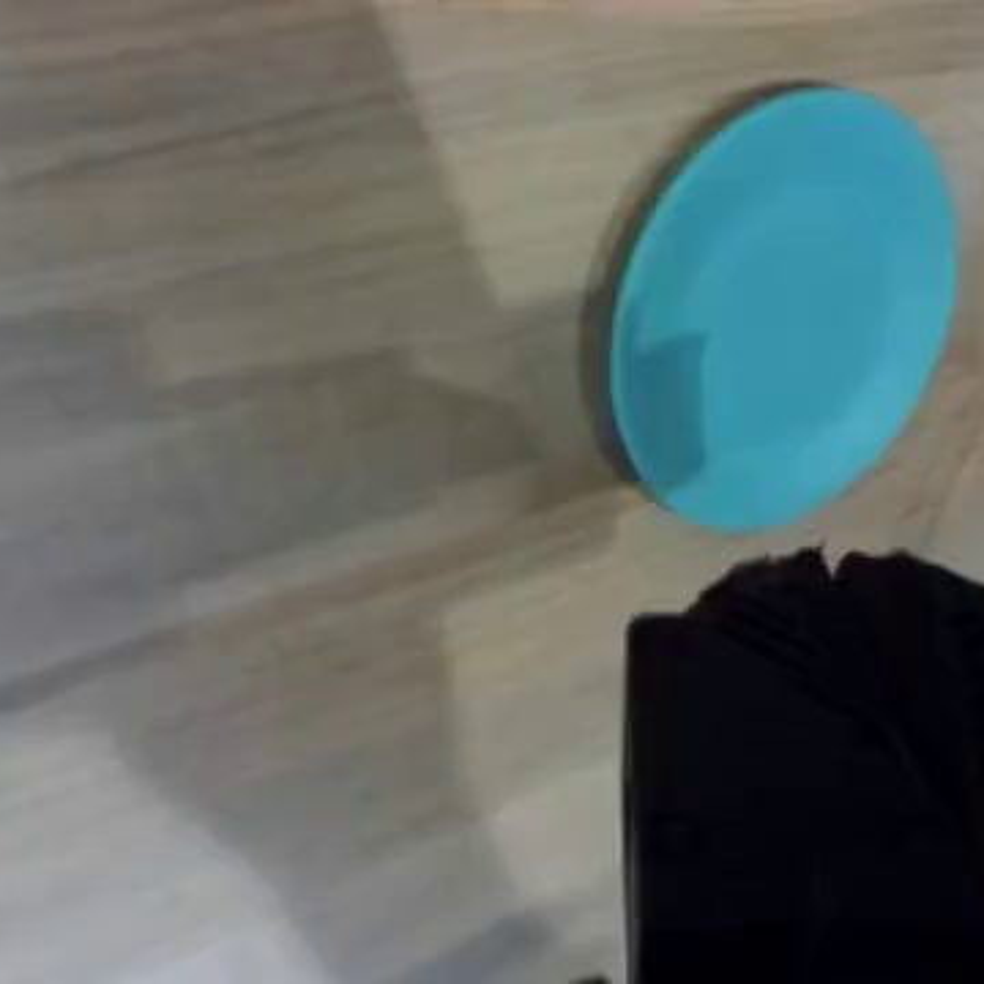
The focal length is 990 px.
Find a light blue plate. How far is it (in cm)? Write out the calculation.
Pixel: (791, 269)
Endpoints: (681, 511), (883, 105)
Apparent size = sqrt((883 - 681)**2 + (511 - 105)**2) = 453 px
Actual size ~ 11.3 cm
Distance = focal length * actual size / apparent size = 990 * 11.3 / 453 = 24.7 cm
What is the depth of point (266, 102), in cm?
18.1
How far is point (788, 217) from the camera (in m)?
0.248
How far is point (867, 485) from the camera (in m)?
0.315
